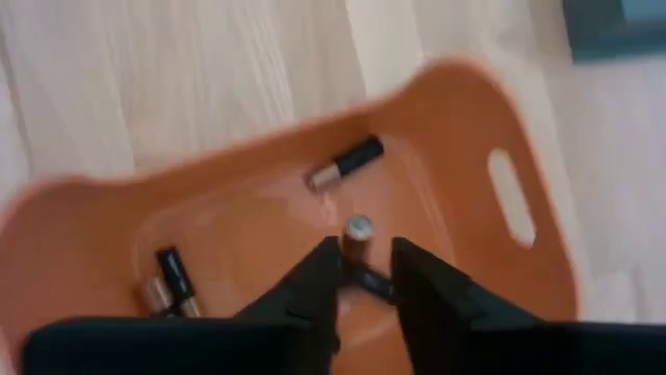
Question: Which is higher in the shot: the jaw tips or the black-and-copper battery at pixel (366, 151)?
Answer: The black-and-copper battery at pixel (366, 151)

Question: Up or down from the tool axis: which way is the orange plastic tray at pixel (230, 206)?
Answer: Down

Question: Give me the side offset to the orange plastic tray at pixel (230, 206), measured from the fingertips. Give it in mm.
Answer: Left by 69 mm

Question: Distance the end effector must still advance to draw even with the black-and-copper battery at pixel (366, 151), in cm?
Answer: 10.4 cm

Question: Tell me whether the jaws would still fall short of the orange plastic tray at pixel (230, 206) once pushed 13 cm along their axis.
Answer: No

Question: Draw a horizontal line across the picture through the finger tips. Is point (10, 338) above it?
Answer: No

